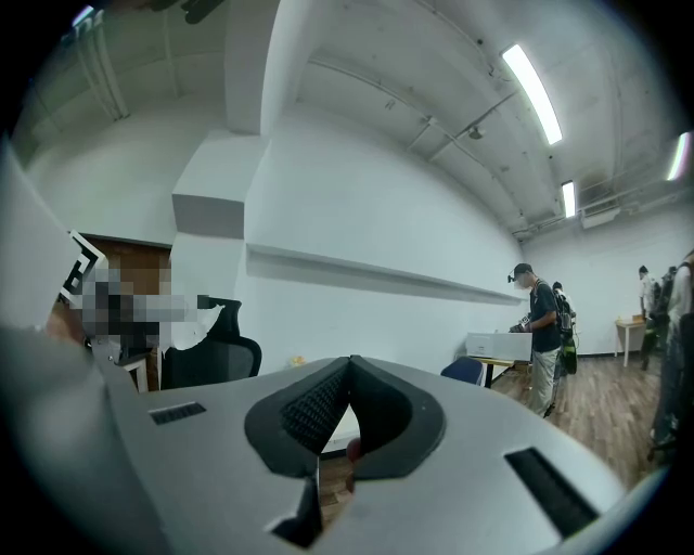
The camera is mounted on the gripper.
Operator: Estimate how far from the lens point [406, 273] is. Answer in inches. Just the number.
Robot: 49.3
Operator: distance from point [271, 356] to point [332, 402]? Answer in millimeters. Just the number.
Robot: 1000
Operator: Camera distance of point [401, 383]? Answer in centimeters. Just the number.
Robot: 7.3
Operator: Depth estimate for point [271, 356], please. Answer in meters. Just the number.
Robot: 0.880
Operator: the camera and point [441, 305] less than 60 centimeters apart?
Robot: no
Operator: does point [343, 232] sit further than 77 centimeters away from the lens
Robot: yes
